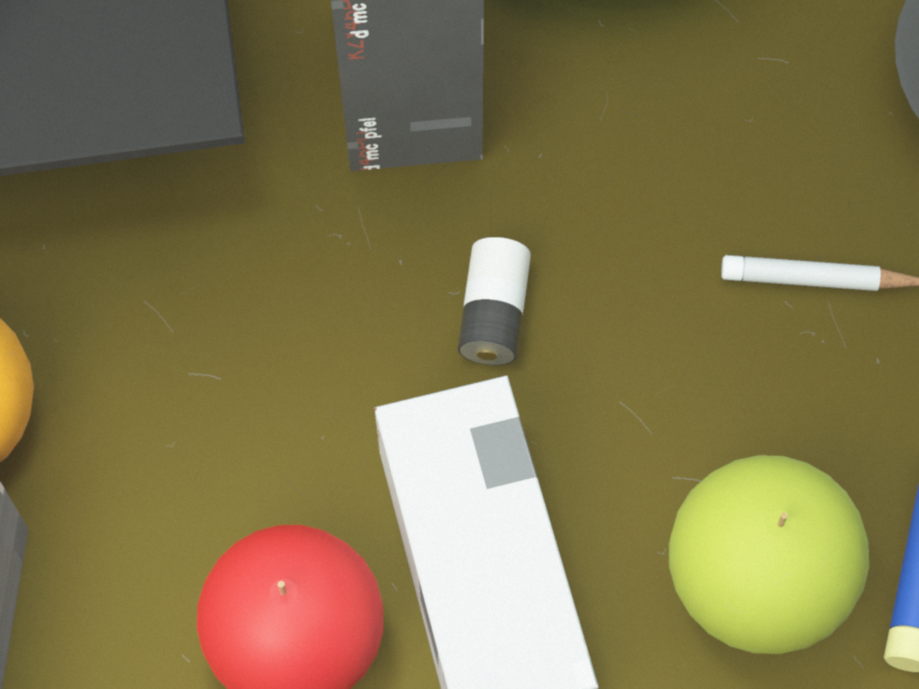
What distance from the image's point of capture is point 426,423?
83.0 cm

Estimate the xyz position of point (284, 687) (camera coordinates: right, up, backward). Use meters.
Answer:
(-0.067, -0.132, -0.787)

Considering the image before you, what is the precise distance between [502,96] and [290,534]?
0.840 ft

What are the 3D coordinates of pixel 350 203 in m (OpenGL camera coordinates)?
(-0.049, 0.064, -0.931)

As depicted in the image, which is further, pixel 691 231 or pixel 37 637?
pixel 691 231

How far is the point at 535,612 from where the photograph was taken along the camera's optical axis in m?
0.80

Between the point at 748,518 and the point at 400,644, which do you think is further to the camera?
the point at 400,644

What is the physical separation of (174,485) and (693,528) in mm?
225

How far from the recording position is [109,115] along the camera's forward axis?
33.82 inches

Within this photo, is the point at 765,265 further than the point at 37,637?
Yes

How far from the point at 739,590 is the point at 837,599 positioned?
39 mm

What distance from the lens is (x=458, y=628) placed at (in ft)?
2.61

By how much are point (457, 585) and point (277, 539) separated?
7.2 cm

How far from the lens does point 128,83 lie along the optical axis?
0.86 meters

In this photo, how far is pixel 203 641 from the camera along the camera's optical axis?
800 mm

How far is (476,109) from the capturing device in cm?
89.7

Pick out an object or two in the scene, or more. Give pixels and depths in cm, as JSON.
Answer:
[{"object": "battery", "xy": [494, 301], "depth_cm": 88.1}]

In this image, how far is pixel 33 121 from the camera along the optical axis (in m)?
0.86
